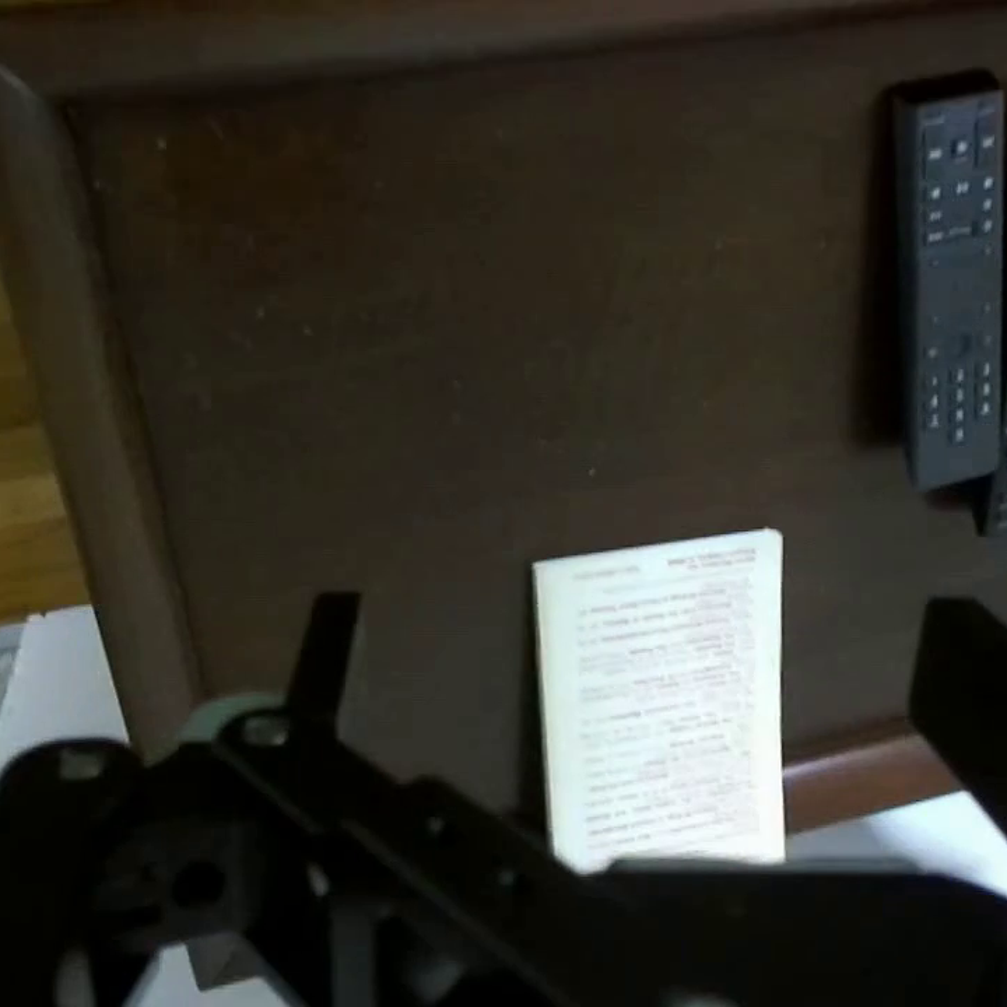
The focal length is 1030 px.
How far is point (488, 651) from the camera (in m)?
0.488
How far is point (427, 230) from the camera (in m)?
0.408
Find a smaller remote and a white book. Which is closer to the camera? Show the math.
Smaller remote: pixel (947, 109), depth ~ 42.1 cm
White book: pixel (655, 613), depth ~ 49.0 cm
Compare the depths: 42.1 < 49.0
Closer to the camera: smaller remote
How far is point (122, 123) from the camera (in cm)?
36.5
